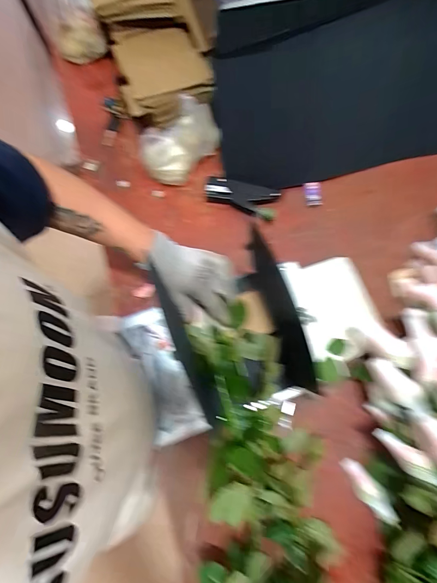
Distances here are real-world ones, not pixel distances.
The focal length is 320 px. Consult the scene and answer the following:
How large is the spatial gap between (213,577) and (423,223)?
0.691 meters

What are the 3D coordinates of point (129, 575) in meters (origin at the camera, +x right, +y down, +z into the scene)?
(-0.295, 0.941, 1.056)

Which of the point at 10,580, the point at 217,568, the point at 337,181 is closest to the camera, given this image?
the point at 10,580

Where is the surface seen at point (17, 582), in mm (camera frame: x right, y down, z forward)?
(-114, 165, 180)

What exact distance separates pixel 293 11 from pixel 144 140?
350mm

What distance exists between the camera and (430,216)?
2.063ft

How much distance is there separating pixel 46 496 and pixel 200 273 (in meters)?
0.319

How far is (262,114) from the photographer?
79.3 centimetres

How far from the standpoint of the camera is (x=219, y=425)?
0.506 metres

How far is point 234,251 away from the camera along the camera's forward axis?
64.5cm

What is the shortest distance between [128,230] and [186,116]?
0.297m

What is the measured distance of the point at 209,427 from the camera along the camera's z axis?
0.506 m

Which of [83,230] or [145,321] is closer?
[83,230]

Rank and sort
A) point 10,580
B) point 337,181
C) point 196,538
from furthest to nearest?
point 337,181, point 196,538, point 10,580

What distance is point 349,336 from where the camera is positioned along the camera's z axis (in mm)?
538

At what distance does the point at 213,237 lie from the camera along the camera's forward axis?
64.8 cm

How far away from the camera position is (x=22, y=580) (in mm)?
183

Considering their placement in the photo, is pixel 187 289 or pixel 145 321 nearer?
pixel 187 289

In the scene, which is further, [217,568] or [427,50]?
[427,50]

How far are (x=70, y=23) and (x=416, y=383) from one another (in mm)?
969

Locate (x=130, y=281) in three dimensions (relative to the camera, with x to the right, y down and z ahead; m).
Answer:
(-0.167, -0.019, 0.605)

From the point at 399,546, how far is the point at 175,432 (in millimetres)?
347

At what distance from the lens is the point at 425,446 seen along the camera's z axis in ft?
1.238
